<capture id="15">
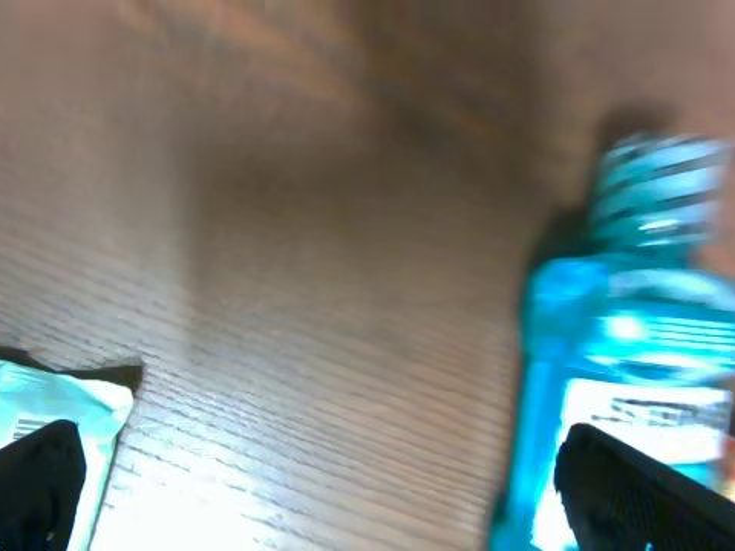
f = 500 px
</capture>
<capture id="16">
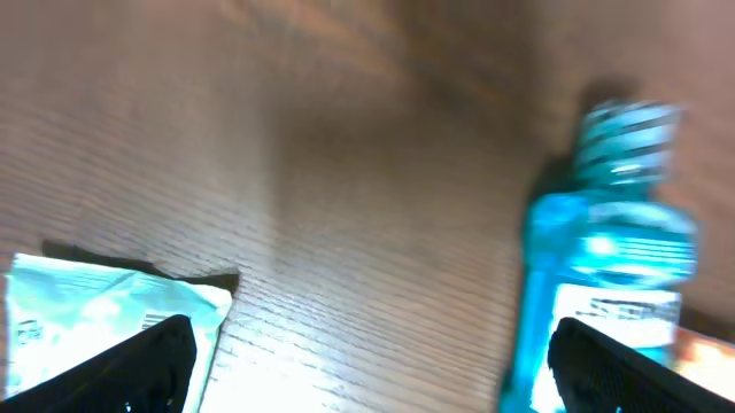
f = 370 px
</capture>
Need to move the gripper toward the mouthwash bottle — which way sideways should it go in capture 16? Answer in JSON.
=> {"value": "right"}
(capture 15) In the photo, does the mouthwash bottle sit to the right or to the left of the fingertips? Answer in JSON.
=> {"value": "right"}
